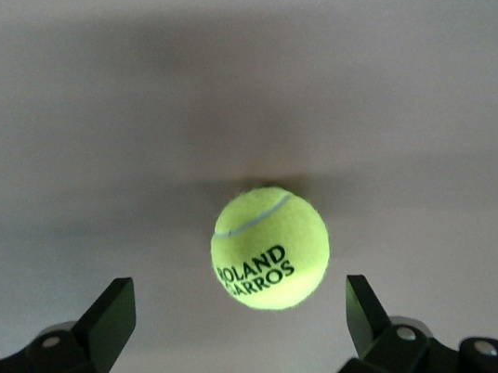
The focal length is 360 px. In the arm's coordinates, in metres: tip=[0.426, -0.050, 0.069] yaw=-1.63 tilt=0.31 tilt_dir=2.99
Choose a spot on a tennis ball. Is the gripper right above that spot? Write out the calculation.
Tennis ball: pixel (271, 250)
Where the gripper would land: (242, 260)
Error right in the image: about 0.014 m
Error up in the image: about 0.006 m
Image right, in the arm's axes = (cos(yaw), sin(yaw)) = (cos(-1.63), sin(-1.63)) = (-0.059, -0.998)
Image up, in the arm's axes = (-sin(yaw), cos(yaw)) = (0.998, -0.059)
Move = error right * image right + error up * image up = 0.014 * (-0.059, -0.998) + 0.006 * (0.998, -0.059) = (0.005, -0.014) m
Target = tip + move = (0.426, -0.050) + (0.005, -0.014) = (0.431, -0.064) m
Length of the move = sqrt(0.005^2 + (-0.014)^2) = 0.015 m
Lined up (within 0.02 m)? 0.015 < 0.02, so yes
